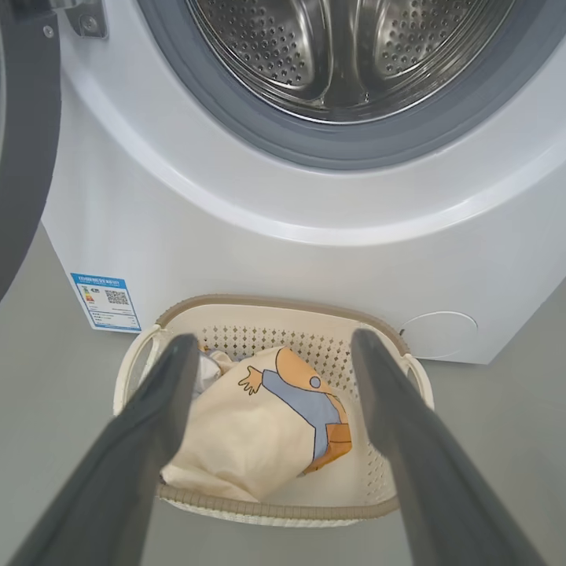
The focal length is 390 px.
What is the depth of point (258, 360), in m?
0.426
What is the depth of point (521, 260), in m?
0.398
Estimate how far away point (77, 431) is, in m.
0.446
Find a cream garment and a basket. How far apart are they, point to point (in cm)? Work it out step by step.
Cream garment: at (266, 433), depth ~ 37.3 cm
Basket: at (339, 496), depth ~ 40.9 cm
Offset in the image plane ~ 11.2 cm
Depth offset = 40.9 - 37.3 = 3.6 cm
Distance = sqrt(offset in the image plane**2 + depth offset**2) = sqrt(11.2**2 + 3.6**2) = 11.8 cm
